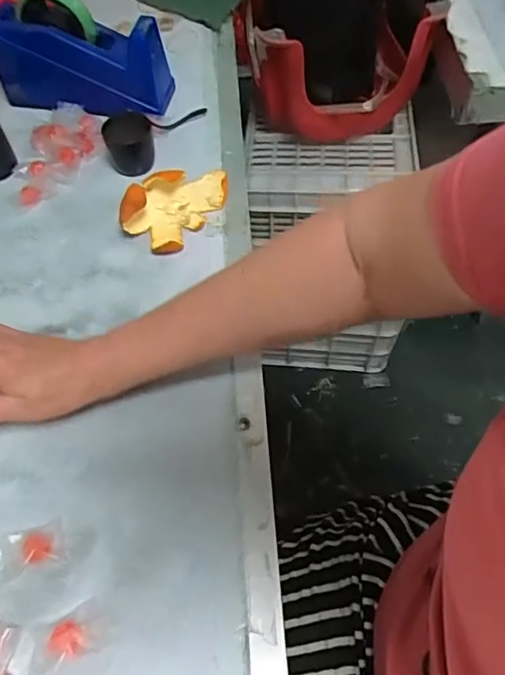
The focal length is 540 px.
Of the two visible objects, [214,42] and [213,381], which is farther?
[214,42]

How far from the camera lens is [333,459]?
1.060 meters

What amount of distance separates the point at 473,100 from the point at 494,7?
20.3 centimetres

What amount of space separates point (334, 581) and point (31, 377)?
0.300 m

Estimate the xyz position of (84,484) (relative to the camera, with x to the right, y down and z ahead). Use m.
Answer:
(-0.132, 0.115, 0.421)

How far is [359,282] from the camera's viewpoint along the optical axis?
36.5 centimetres

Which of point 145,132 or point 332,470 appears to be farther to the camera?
point 332,470

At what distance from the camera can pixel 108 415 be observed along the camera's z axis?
453 mm

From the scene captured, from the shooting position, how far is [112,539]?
40.0cm

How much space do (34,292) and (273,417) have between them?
0.677 metres

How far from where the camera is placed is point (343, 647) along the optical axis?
16.99 inches

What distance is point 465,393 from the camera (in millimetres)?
1131

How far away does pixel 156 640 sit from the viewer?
0.364 m

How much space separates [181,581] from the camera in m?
0.386

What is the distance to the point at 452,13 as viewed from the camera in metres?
0.699

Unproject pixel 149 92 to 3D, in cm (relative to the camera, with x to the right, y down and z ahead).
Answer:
(-12.3, -29.1, 64.0)

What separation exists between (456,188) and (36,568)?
0.371 meters

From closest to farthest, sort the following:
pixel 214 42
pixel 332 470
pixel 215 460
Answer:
pixel 215 460
pixel 214 42
pixel 332 470

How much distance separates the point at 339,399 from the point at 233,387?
722 mm

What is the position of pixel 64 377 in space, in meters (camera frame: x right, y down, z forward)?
(-0.142, 0.030, 0.405)

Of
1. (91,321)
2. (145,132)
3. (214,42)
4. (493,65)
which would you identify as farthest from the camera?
(214,42)

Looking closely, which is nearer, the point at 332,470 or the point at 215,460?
the point at 215,460

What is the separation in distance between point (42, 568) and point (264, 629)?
0.537ft
